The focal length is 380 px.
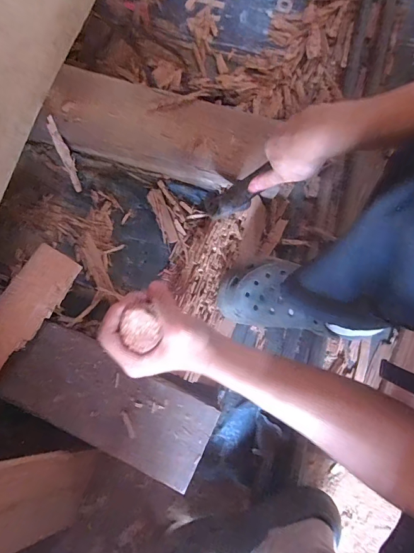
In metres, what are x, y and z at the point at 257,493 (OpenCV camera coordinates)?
(0.074, 0.317, 0.563)

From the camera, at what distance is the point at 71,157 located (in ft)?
1.96

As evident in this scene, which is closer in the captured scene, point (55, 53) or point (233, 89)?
point (55, 53)

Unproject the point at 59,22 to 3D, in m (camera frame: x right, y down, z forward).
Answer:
(-0.225, -0.387, 0.557)

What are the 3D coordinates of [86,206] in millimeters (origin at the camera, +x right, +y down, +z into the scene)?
(-200, -116, 616)

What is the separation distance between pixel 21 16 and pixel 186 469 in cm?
63.3

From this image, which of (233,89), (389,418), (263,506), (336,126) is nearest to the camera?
(389,418)

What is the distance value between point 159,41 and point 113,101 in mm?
194

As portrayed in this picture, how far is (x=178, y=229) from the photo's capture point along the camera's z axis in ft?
2.04

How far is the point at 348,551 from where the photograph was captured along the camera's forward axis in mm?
592

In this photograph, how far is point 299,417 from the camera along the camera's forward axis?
0.33m

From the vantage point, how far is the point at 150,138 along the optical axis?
57.9cm

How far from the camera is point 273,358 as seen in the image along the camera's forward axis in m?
0.35

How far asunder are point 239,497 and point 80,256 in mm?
439

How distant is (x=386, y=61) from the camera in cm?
66.8

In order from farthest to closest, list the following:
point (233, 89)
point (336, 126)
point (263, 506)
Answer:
point (233, 89) > point (263, 506) > point (336, 126)

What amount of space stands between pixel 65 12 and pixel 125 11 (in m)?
0.17

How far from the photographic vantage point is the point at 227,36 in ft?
2.24

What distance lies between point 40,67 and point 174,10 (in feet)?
1.01

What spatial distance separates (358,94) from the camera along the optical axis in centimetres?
66.5

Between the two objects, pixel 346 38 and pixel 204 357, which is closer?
pixel 204 357

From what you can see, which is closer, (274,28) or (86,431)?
(86,431)

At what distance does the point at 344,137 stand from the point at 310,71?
379 millimetres
